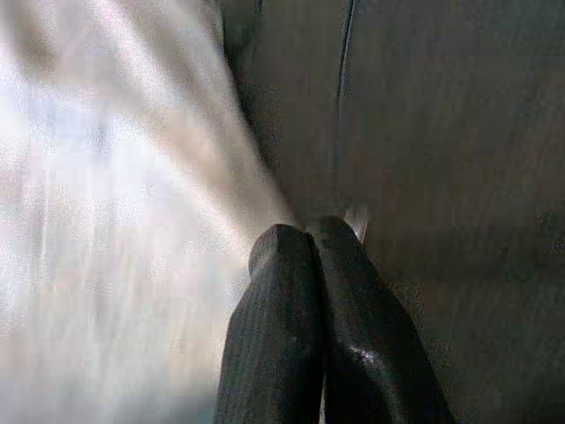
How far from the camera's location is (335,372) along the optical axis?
0.060 meters

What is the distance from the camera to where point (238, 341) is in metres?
0.062

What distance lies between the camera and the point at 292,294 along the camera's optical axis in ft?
0.213

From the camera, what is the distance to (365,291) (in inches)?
2.53

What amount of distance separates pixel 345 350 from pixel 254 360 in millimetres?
14

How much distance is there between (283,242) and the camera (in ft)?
0.256

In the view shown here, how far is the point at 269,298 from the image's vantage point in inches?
2.53

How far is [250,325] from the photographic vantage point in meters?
0.063

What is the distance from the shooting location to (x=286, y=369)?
5.4 centimetres

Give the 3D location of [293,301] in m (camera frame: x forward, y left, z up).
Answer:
(0.064, -0.002, -0.017)

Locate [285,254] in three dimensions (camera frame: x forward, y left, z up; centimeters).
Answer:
(7.4, 0.0, -1.0)

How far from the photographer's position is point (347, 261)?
71 millimetres

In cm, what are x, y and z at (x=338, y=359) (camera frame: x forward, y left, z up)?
(5.8, -0.9, -2.5)
